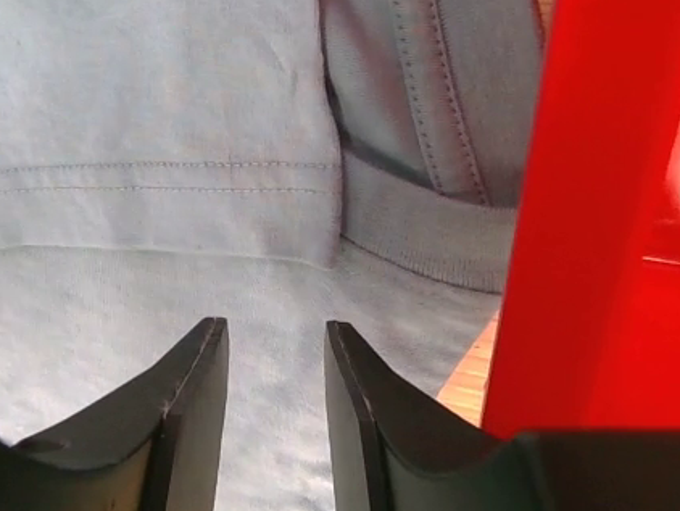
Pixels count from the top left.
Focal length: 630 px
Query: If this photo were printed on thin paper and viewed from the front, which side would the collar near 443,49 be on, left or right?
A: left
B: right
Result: B
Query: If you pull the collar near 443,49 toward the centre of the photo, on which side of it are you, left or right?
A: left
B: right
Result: A
